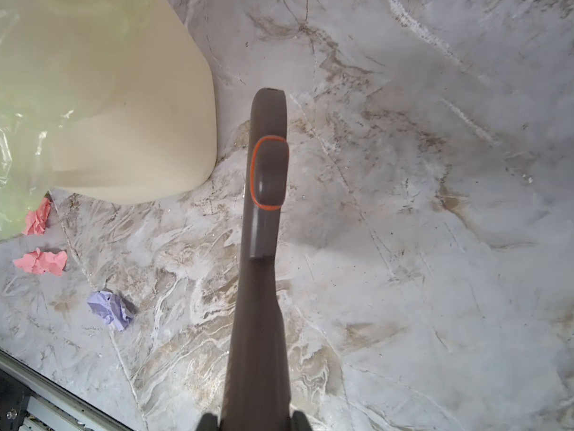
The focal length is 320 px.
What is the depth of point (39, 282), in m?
0.506
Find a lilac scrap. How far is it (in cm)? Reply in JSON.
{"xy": [103, 301], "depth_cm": 44.6}
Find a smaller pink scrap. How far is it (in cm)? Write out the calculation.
Position in the image: (40, 262)
Edge pixels: (15, 259), (65, 264)
Apparent size = √((65 − 15)² + (264 − 259)²) = 50 px
Actual size ≈ 8.2 cm
Depth = focal length × actual size ÷ apparent size = 320 × 8.2 ÷ 50 = 52.5 cm
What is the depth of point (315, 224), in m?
0.348
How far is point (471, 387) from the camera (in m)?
0.278
